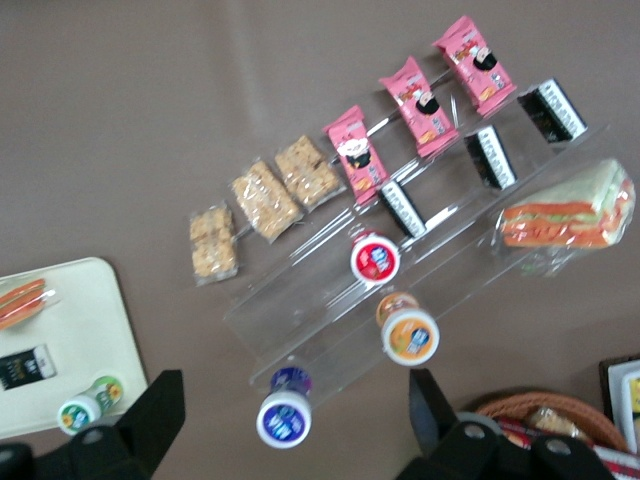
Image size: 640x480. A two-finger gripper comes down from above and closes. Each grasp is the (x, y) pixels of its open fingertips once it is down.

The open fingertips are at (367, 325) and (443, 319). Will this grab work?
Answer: Yes

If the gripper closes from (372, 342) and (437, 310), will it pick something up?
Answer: Yes

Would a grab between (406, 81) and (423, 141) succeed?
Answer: No

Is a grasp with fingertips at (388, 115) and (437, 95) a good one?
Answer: Yes

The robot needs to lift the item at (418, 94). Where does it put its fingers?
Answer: [[397, 138], [432, 84]]

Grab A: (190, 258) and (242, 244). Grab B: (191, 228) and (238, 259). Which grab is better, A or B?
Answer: A

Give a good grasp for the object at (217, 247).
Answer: [[189, 249], [241, 236]]

